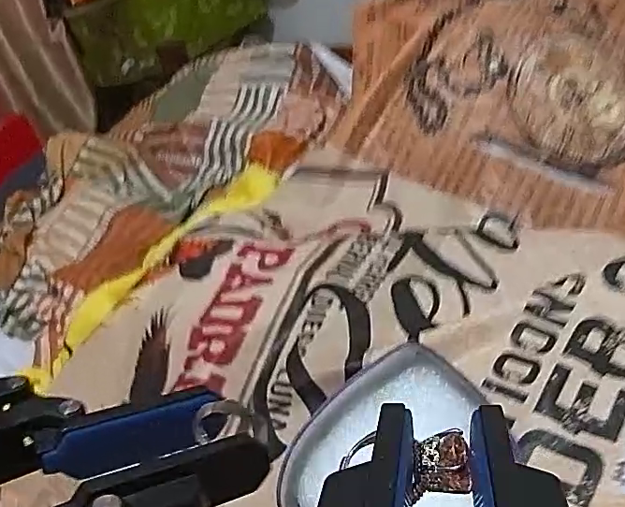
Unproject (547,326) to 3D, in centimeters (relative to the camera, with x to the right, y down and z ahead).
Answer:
(11.4, 3.6, 26.5)

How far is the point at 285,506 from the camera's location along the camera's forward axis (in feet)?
0.73

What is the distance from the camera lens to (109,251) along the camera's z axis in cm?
74.7

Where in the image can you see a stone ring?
[442, 463]

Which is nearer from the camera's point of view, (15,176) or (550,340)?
(550,340)

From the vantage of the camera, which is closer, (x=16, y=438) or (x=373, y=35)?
(x=16, y=438)

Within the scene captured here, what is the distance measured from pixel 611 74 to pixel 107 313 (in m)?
0.47

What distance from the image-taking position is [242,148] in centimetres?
90.3

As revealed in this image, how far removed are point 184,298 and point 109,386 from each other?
78 mm

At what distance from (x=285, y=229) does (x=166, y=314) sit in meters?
0.14

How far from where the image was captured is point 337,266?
339 millimetres

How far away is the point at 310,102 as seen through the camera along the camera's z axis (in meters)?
0.93

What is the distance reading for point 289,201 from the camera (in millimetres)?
495

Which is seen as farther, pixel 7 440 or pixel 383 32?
pixel 383 32

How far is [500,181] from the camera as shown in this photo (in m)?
0.43

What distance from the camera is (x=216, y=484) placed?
0.14 m

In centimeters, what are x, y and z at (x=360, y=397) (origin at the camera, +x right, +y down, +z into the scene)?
(2.0, 6.4, 25.2)

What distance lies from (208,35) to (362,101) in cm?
118.5
